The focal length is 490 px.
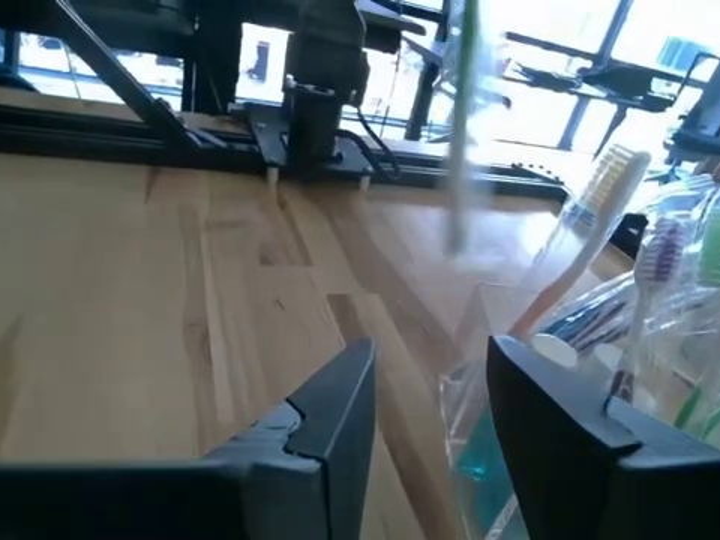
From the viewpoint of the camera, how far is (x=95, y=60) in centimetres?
44.0

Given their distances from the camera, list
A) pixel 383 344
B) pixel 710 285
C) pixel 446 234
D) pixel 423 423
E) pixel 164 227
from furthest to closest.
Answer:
pixel 446 234
pixel 164 227
pixel 383 344
pixel 423 423
pixel 710 285

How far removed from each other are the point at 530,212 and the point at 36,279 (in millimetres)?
531

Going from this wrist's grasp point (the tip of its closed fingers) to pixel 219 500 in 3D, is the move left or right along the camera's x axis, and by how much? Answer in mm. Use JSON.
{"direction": "left", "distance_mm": 28}

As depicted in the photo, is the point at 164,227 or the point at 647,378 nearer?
the point at 647,378

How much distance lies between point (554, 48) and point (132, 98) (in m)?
3.616

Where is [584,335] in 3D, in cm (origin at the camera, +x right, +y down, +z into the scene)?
(10.2, 2.9, 21.3)

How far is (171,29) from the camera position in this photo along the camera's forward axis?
2.691ft

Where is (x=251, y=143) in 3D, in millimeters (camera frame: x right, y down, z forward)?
(-123, -145, 563)

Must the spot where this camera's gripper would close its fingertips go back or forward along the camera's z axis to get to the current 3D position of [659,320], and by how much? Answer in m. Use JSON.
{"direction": "forward", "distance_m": 0.075}

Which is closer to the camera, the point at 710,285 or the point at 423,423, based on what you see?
the point at 710,285

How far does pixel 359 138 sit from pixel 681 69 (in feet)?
13.926

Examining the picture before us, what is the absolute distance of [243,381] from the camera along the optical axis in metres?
0.290

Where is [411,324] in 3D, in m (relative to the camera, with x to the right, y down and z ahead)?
(0.040, 0.042, 0.369)

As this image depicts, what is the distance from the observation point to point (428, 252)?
0.469 metres

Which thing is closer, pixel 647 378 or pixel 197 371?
pixel 647 378

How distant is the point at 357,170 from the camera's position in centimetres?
55.7

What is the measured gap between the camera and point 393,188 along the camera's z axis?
58.6cm

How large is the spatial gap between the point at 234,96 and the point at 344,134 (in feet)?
1.356

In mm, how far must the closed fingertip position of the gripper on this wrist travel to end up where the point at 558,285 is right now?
118

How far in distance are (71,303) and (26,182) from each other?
0.174 metres

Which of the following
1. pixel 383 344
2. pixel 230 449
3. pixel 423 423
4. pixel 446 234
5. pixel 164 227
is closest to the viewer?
pixel 230 449

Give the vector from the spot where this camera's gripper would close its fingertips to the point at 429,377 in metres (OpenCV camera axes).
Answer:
(0.029, 0.053, 0.215)

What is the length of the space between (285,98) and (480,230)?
0.846 feet

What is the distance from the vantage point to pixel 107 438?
9.53 inches

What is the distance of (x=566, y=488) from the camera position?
6.7 centimetres

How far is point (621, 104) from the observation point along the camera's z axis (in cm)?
261.8
